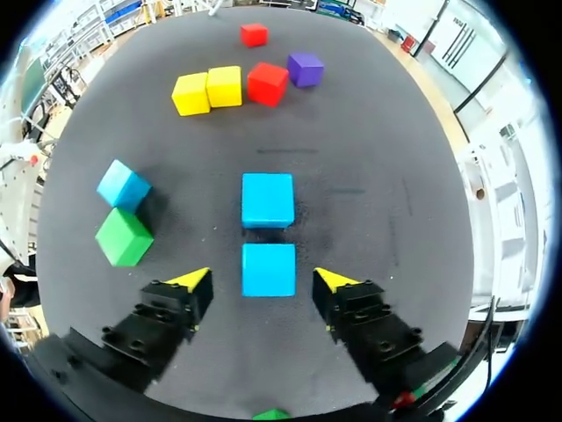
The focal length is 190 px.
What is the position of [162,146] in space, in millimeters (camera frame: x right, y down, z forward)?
(-98, -53, 145)

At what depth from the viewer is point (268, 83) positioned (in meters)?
0.139

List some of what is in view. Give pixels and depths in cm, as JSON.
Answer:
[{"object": "blue cube", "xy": [268, 270], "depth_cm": 9.8}]

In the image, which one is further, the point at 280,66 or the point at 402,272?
the point at 280,66

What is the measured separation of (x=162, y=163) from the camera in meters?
0.141

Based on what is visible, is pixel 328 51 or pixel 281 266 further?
pixel 328 51

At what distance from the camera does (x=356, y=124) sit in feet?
0.557

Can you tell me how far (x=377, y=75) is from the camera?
21.0cm

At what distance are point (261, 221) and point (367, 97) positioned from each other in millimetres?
215

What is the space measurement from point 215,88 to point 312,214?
137 mm

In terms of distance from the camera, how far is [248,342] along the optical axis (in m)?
0.110

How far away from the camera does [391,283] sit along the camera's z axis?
0.423 ft

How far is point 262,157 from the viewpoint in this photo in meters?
0.149

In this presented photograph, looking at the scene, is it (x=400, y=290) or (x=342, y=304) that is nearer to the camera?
(x=342, y=304)

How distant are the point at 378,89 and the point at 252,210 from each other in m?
0.257

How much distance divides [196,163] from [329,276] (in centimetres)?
12.9

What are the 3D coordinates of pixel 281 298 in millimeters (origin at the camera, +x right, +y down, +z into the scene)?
(9, 68, 122)

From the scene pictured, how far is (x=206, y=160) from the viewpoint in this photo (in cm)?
14.4
